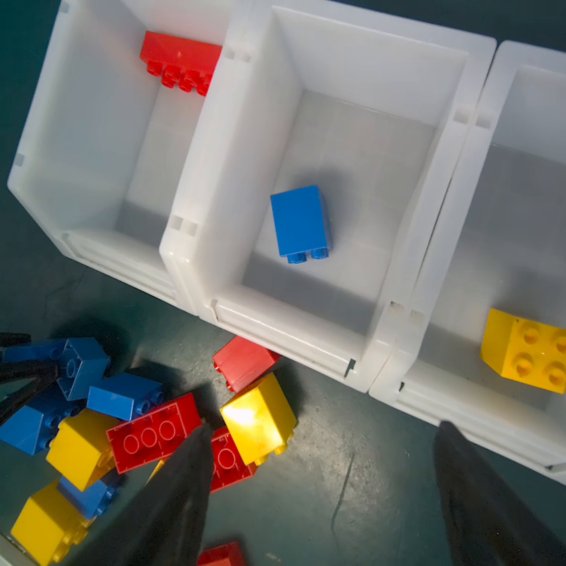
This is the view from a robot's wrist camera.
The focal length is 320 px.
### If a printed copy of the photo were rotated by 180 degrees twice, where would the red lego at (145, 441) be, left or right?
left

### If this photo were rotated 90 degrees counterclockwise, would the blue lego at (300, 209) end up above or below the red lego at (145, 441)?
above

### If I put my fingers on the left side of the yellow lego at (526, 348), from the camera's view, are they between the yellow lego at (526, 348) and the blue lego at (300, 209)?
yes

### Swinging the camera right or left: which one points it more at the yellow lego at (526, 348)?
right

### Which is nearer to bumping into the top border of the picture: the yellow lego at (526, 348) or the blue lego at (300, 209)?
the blue lego

